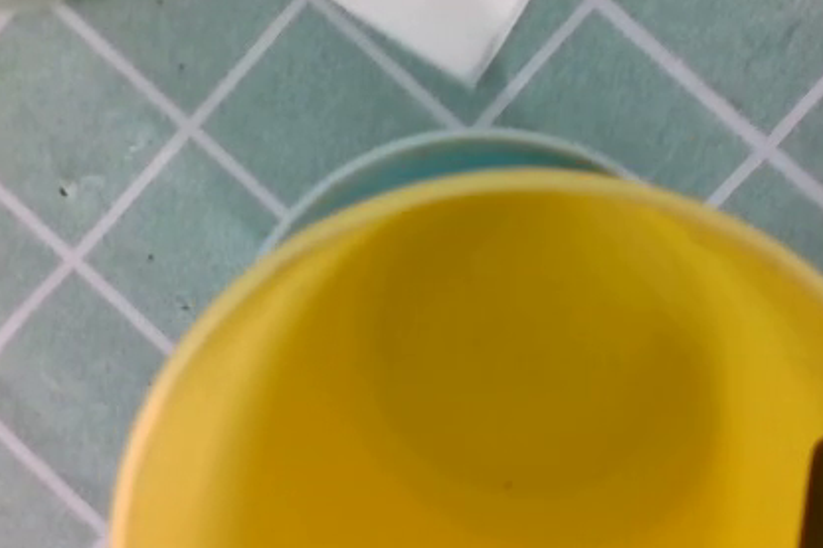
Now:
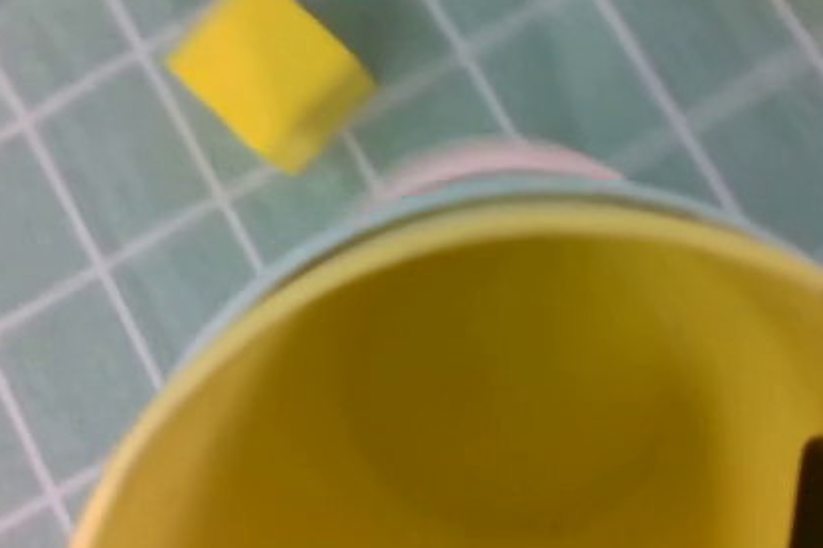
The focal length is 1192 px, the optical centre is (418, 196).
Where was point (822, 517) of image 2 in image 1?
on the gripper
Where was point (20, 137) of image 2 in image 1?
out of view
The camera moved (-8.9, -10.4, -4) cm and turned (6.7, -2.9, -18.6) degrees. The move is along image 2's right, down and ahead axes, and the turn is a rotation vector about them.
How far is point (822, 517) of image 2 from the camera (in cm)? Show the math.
Same point in image 1: it moves with the camera, so can't triangulate
Estimated depth ≈ 10.5 cm
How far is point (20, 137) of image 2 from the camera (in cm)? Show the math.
Same point in image 1: out of view, so can't triangulate
Estimated depth ≈ 35.4 cm
